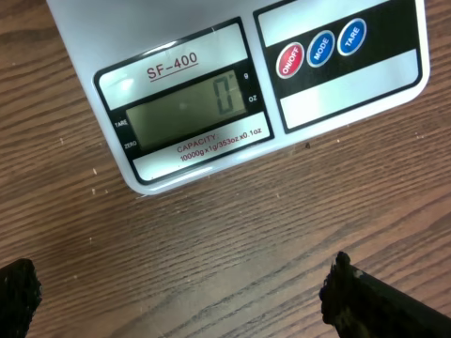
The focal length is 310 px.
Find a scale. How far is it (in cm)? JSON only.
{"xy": [221, 79], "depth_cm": 13.5}
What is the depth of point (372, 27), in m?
0.133
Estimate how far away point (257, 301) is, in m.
0.177
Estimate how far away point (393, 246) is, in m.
0.173
